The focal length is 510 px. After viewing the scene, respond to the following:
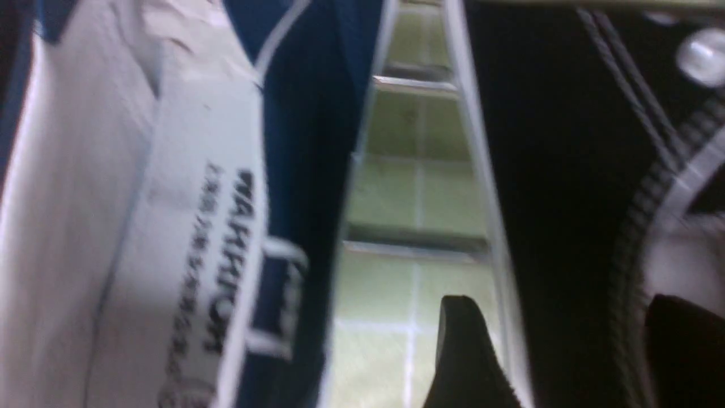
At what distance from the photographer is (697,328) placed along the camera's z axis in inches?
3.94

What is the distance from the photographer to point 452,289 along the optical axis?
0.790ft

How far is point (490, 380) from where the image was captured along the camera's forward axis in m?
0.086

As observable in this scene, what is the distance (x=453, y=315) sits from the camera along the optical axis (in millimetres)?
106

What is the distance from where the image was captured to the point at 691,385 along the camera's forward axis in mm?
98

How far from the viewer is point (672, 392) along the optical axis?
0.338 ft

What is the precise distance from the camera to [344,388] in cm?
22.9
